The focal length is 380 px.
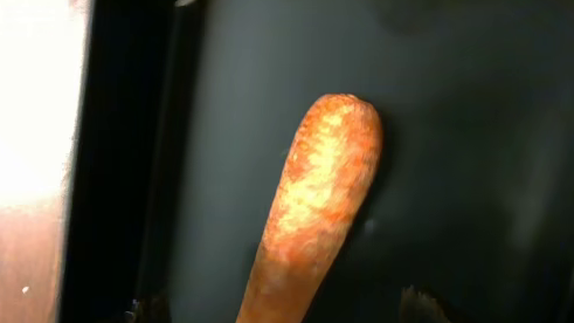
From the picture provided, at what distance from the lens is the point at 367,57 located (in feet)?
0.445

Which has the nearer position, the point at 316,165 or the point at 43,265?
the point at 316,165

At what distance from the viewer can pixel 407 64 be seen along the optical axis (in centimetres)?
13.7

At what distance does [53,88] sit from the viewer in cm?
13.0

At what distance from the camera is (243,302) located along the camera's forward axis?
130mm

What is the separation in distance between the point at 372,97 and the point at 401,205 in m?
0.042

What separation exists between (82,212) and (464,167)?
0.440ft

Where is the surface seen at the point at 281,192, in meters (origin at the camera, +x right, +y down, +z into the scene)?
(-0.002, 0.010, 0.120)

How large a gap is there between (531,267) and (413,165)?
0.214 ft

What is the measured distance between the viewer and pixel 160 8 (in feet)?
0.417

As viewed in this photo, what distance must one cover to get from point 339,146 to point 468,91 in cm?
6.3

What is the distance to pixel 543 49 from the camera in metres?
0.139

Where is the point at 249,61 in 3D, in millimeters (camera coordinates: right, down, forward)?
(-13, -35, 133)

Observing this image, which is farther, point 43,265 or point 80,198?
point 43,265

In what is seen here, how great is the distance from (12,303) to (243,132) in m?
0.110

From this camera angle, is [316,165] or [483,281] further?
[483,281]

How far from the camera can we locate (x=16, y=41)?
5.03 inches

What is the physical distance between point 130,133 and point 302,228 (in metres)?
0.067

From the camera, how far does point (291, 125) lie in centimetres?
13.7

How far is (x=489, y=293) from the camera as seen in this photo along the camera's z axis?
0.493 feet

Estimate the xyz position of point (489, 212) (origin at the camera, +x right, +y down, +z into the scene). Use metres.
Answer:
(0.078, 0.020, 0.146)
